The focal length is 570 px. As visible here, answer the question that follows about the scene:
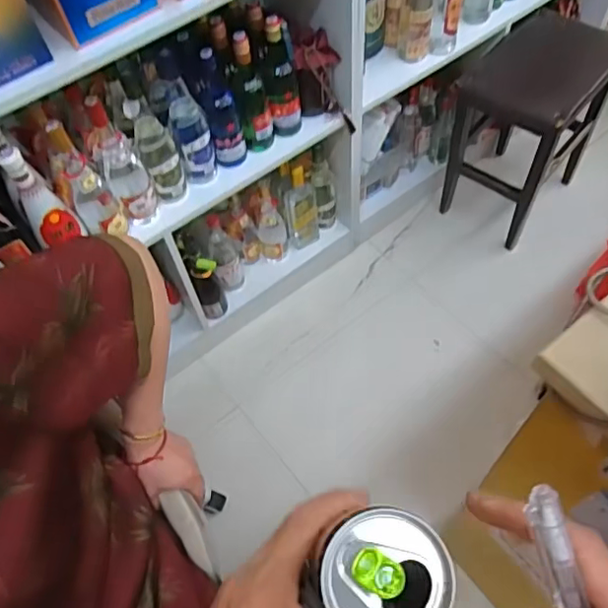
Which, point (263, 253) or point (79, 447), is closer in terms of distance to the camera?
point (79, 447)

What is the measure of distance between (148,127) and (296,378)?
0.784 m

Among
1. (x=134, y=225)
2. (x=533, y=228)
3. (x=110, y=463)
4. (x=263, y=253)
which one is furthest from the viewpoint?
(x=533, y=228)

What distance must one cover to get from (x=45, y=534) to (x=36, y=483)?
0.058 metres

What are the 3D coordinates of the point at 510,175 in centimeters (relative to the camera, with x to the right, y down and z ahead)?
(66.7, -41.2, 185.4)

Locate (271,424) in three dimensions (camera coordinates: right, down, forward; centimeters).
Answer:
(-8.7, 32.4, 152.4)

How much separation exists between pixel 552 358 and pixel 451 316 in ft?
3.466

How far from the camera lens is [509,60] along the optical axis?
144.0 centimetres

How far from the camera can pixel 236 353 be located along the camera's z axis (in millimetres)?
1498

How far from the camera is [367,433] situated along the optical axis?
61.49 inches

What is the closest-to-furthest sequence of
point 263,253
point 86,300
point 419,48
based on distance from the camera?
point 86,300
point 419,48
point 263,253

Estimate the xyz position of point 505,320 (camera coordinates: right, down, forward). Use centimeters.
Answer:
(53.5, 4.5, 152.0)

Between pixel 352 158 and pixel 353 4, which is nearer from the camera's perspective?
pixel 353 4

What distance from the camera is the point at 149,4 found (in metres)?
0.837

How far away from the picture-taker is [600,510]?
608mm

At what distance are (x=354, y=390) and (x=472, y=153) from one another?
0.810 metres

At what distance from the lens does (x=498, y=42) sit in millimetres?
1437

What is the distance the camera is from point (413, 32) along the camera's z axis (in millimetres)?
1282

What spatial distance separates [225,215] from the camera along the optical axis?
138.7 centimetres

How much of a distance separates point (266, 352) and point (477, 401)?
1.905 ft

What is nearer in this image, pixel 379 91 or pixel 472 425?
pixel 379 91

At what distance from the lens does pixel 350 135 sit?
128.7cm

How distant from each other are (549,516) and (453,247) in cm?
148.1
